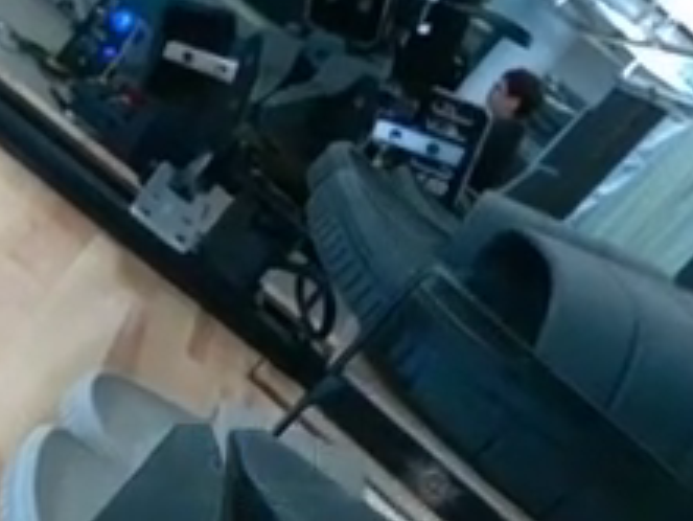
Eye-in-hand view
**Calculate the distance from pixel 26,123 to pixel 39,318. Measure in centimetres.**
Around 23.4 cm.

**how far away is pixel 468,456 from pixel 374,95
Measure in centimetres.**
30.3 cm

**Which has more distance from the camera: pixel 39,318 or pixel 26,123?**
Pixel 26,123, by depth.

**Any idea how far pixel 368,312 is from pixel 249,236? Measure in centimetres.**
Best guess: 48.1 cm.

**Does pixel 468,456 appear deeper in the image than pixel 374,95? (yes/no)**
No.

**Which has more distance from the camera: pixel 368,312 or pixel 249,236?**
Looks like pixel 249,236.

